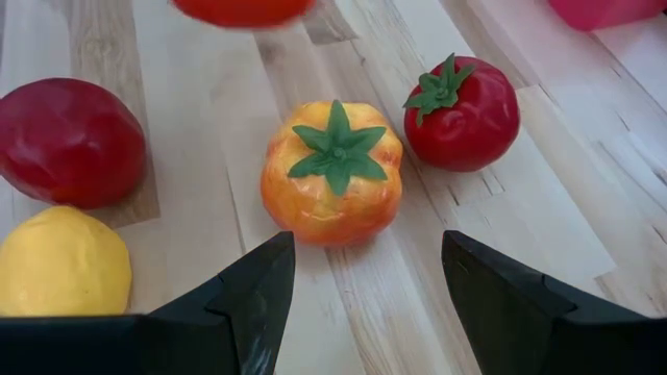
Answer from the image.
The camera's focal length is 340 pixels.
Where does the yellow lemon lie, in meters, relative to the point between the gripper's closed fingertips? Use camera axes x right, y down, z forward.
(-0.132, 0.016, 0.039)
